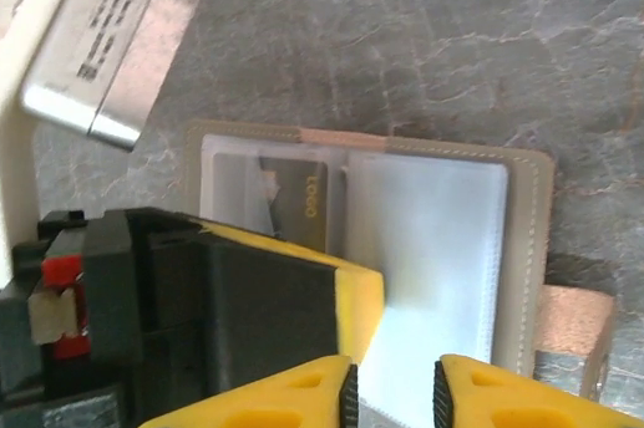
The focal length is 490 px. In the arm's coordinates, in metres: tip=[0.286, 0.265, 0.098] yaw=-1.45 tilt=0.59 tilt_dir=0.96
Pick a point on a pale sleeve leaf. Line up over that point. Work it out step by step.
Pale sleeve leaf: pixel (421, 260)
Where the gripper would land: (490, 291)
Error right in the image ~ -0.024 m
Error up in the image ~ 0.008 m
Image right, in the arm's axes = (cos(yaw), sin(yaw)) = (cos(-1.45), sin(-1.45)) = (0.121, -0.993)
Image up, in the arm's axes = (-sin(yaw), cos(yaw)) = (0.993, 0.121)
Move = error right * image right + error up * image up = -0.024 * (0.121, -0.993) + 0.008 * (0.993, 0.121) = (0.005, 0.025) m
New position = tip + move = (0.286, 0.265) + (0.005, 0.025) = (0.291, 0.290) m
Distance to move = sqrt(0.005**2 + 0.025**2) = 0.025 m
Lined up already (within 0.02 m)? 0.025 >= 0.02, so no
